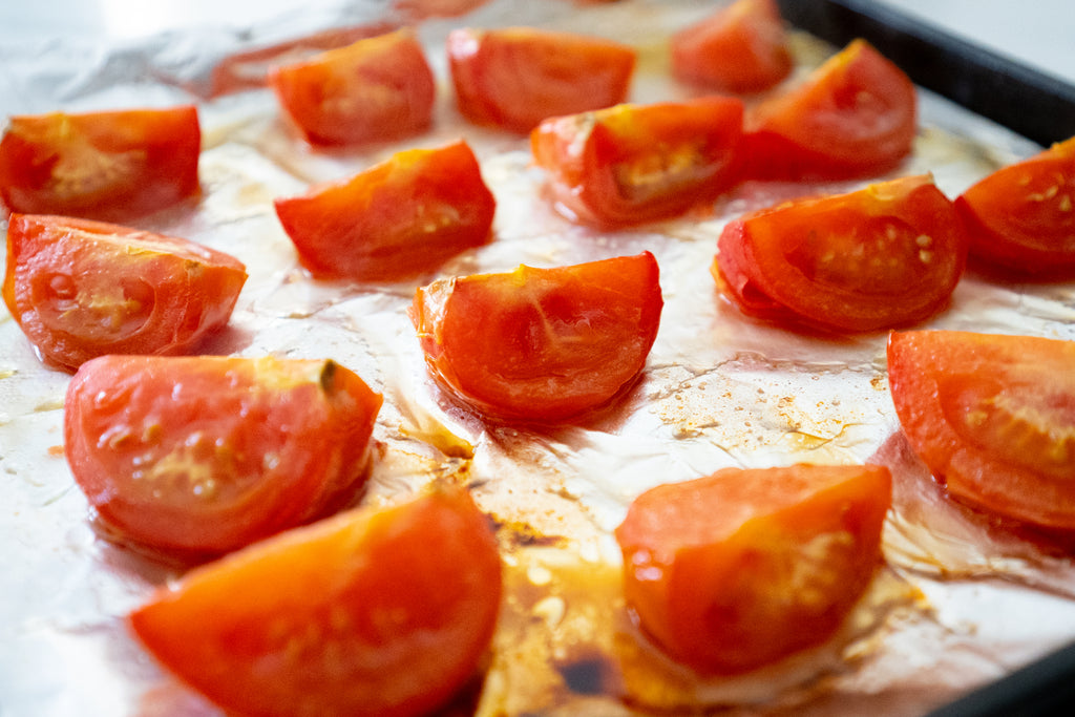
Q: Roughly how long would you say the roasted tomato at column 214, row 446 is?
A: 2.0 inches
Q: Estimate the camera's range to the roasted tomato at column 214, row 446.
A: 8.9 inches
